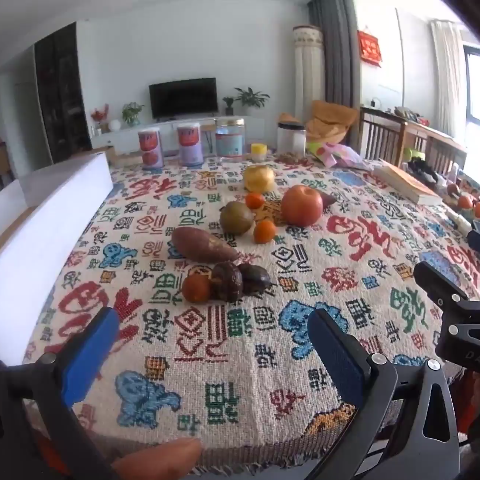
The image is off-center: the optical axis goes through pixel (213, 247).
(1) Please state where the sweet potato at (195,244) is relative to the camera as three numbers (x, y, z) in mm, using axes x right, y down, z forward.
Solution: (-20, 0, 276)
